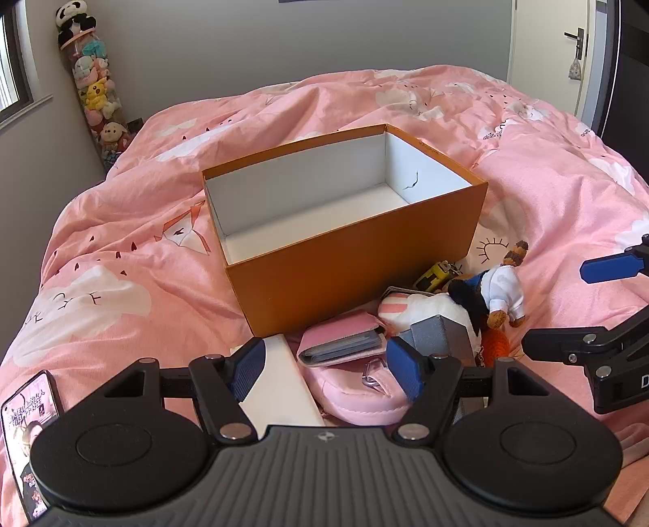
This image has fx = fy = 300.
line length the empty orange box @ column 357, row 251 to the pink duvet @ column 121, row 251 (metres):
0.371
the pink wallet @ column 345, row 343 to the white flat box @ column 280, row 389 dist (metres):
0.067
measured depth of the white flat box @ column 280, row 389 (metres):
0.235
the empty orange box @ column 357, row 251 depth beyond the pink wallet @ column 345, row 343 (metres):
0.049
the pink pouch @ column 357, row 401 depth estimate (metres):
0.197
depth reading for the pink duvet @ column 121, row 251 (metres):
0.396
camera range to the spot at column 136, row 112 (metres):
1.601
